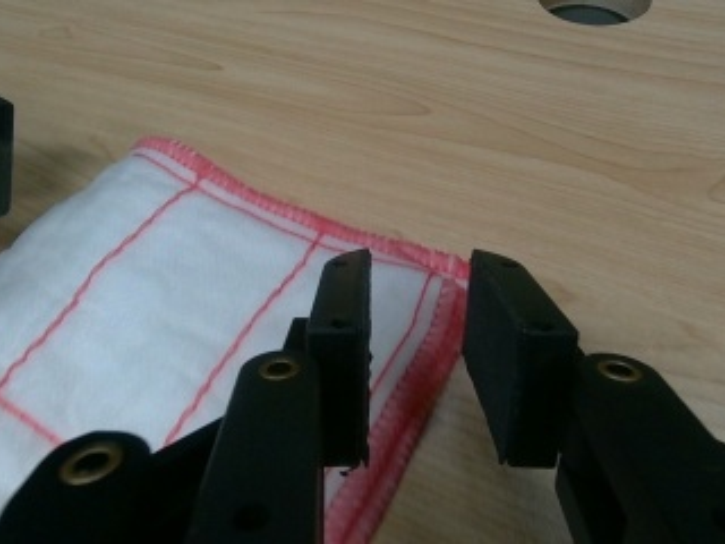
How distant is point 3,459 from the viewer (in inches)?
4.56

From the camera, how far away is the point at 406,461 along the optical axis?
0.12 metres

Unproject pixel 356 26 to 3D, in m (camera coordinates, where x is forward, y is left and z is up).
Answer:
(0.230, 0.003, 0.115)

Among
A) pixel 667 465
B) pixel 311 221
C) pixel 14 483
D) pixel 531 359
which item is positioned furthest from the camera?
pixel 311 221

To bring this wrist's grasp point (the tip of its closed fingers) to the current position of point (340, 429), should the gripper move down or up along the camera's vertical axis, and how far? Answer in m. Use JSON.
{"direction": "down", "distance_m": 0.018}

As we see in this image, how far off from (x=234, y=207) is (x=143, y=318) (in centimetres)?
4.4

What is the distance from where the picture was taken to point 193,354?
0.423 ft

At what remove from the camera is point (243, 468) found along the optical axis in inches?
2.11

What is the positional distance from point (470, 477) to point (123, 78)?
0.22 metres

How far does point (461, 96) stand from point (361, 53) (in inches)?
2.09

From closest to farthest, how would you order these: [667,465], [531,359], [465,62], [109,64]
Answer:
[667,465] → [531,359] → [465,62] → [109,64]

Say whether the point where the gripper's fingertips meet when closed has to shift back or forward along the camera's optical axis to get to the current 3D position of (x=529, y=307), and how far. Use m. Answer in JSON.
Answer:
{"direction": "back", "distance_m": 0.035}

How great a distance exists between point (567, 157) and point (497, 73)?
54 millimetres

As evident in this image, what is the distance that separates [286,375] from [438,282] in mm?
70

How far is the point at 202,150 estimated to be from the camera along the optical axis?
19.1cm

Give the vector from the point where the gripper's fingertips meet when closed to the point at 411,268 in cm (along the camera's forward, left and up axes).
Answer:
(2.4, -0.3, 0.7)

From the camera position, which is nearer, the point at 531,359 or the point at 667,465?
the point at 667,465

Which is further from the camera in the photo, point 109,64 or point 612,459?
point 109,64

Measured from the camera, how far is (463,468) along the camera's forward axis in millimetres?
117

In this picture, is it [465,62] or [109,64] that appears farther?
[109,64]

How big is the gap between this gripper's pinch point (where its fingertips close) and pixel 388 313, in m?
0.02

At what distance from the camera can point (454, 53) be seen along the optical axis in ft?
0.69

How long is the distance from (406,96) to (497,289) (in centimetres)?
13.7

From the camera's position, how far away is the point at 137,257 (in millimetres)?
142

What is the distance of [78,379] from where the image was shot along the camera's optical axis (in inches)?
4.94

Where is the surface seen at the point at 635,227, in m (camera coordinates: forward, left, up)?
(0.151, -0.085, 0.014)

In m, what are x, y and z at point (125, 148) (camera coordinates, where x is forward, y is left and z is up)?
(0.196, 0.094, 0.049)
